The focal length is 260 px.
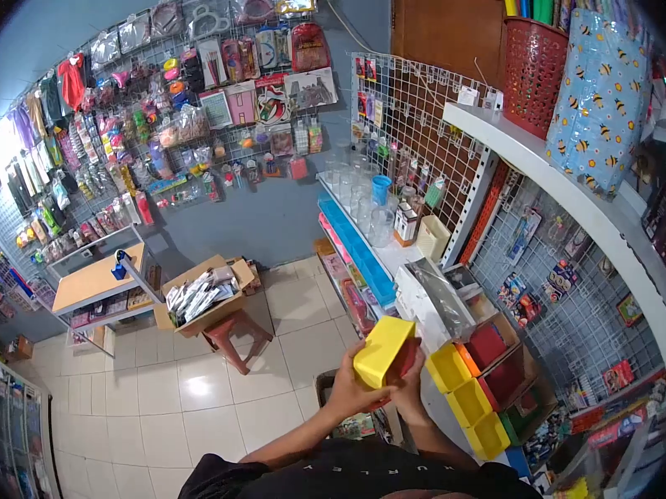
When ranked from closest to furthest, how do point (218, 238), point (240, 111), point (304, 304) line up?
point (240, 111) → point (218, 238) → point (304, 304)

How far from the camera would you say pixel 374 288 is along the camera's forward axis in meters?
1.187

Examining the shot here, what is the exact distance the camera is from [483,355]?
3.325 ft

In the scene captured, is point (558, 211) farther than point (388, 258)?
No

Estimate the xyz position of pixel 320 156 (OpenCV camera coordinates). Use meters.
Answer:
(-0.071, -0.560, 1.470)

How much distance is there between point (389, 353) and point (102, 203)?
1.659 metres

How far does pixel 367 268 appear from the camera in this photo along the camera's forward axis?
1.235m

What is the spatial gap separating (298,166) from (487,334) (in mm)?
1381

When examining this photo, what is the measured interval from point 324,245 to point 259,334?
785 millimetres

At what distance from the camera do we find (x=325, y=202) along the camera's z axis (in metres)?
1.589

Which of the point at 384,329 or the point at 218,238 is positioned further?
the point at 218,238

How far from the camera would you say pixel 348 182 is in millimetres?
1233

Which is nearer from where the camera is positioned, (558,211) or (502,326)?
(558,211)

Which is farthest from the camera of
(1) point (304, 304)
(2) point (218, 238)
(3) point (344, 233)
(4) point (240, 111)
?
(1) point (304, 304)

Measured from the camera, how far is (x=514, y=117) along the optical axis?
1.434ft

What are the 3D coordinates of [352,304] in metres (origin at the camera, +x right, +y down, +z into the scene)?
(0.115, 0.329, 1.497)

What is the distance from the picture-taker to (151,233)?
128.8 centimetres

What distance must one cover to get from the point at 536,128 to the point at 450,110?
0.220 metres

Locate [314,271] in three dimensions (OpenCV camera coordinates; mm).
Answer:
(-138, 165, 1927)

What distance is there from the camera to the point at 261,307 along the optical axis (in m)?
1.775

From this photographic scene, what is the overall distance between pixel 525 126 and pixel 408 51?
0.830 m

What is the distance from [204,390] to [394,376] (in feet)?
4.721

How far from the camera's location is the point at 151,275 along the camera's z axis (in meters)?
1.275
